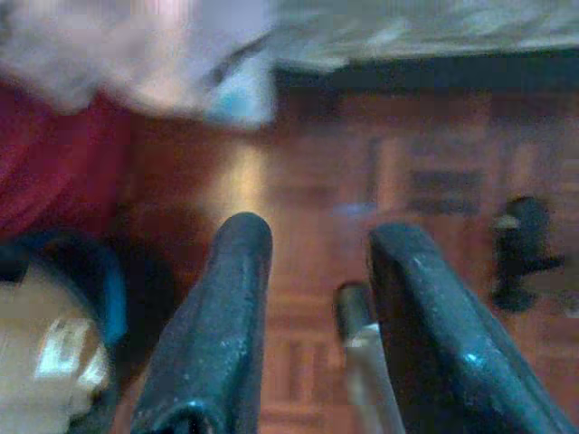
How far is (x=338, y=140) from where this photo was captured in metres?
0.64

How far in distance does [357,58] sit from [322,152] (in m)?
0.23

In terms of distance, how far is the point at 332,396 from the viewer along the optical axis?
2.301 ft

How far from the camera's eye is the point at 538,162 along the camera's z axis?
614 millimetres

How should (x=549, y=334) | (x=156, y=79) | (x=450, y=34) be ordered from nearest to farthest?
(x=156, y=79) → (x=450, y=34) → (x=549, y=334)

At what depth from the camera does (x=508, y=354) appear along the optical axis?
0.187 feet

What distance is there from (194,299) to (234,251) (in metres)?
0.01

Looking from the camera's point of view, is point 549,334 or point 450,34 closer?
point 450,34

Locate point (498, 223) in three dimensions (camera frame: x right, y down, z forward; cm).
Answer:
(35.7, 0.8, 62.8)

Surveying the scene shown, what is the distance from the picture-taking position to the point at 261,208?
0.67 m

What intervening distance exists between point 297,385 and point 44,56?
64.7 centimetres

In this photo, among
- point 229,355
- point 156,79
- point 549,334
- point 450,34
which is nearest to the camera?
point 229,355

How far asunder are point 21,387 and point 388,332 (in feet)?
2.10

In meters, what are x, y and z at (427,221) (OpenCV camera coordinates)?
(0.239, 0.005, 0.642)

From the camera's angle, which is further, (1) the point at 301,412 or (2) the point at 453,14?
(1) the point at 301,412

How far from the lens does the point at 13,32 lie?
324 mm

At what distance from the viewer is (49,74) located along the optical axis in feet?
1.25

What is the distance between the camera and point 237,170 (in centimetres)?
66.1

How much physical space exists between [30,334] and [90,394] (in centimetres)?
12.4

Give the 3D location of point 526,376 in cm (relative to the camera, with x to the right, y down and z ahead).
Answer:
(3.5, 2.4, 5.5)

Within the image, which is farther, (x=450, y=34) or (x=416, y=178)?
(x=416, y=178)

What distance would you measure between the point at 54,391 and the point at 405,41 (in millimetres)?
664

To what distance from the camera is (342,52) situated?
409 millimetres
